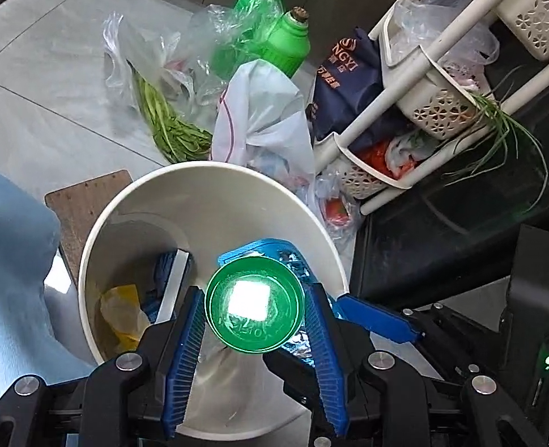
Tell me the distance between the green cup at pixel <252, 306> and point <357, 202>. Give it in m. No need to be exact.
0.81 m

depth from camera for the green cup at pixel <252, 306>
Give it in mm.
126 mm

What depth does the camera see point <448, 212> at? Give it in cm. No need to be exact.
68 cm

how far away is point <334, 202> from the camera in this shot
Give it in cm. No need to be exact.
88 cm

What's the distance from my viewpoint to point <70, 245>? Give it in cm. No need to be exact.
40 cm

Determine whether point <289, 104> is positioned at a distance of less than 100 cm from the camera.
Yes

